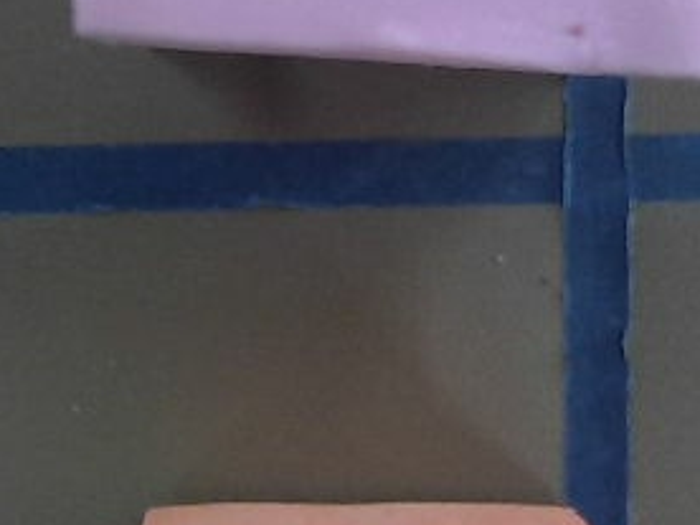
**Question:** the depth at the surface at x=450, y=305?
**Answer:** 17.1 cm.

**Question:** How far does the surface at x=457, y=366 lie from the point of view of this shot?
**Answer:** 17.2 cm.

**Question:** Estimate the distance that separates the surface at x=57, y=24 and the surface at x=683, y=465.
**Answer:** 11.0 cm.

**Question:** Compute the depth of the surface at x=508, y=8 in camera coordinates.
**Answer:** 10.7 cm.

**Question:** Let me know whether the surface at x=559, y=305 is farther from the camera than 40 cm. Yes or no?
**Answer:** No.

